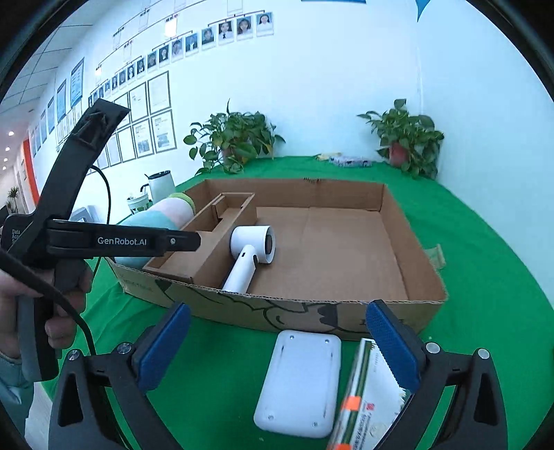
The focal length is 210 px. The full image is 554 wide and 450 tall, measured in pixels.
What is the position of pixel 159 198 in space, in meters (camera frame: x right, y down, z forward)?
(-0.365, -0.131, 0.577)

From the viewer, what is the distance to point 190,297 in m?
0.217

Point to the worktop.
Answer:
(485, 277)

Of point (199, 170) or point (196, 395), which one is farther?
point (199, 170)

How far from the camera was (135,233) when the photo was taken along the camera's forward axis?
4.89 inches

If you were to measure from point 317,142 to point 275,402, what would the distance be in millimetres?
1243

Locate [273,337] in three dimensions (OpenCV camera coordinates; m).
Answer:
(-0.005, 0.109, 0.222)

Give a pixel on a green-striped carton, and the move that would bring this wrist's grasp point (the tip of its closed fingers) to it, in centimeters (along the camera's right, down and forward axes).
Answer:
[367,397], offset (7.2, 9.0, -0.5)

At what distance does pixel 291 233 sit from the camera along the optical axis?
0.407 metres

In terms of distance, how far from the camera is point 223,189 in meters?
0.523

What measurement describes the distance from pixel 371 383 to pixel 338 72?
131.1 cm

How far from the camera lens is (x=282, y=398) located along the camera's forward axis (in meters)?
0.144

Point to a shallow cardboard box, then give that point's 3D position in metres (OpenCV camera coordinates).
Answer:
[411,256], at (0.186, 0.022, 0.250)

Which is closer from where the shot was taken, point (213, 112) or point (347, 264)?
point (347, 264)

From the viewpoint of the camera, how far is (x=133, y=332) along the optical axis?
219 millimetres

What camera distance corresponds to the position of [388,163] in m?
1.014

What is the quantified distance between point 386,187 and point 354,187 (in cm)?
7.4

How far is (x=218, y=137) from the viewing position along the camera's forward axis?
0.975 m

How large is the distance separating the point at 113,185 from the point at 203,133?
1439 millimetres

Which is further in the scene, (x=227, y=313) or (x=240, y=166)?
(x=240, y=166)

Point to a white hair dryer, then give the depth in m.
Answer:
[251,253], 0.293 m
